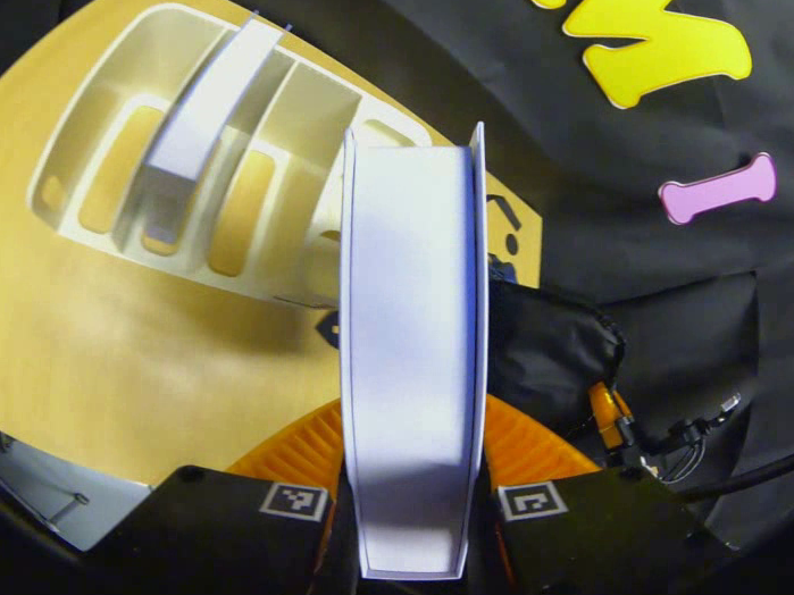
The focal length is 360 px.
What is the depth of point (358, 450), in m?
0.095
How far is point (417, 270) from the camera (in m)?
0.108
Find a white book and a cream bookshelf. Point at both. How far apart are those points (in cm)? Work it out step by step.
White book: at (410, 330), depth: about 10.4 cm
Cream bookshelf: at (277, 216), depth: about 43.7 cm
Gap across the image: about 18.6 cm
Depth gap = 43.7 - 10.4 = 33.3 cm
Distance = sqrt(gap across the image^2 + depth gap^2) = sqrt(18.6^2 + 33.3^2) = 38.1 cm
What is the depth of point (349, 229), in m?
0.109
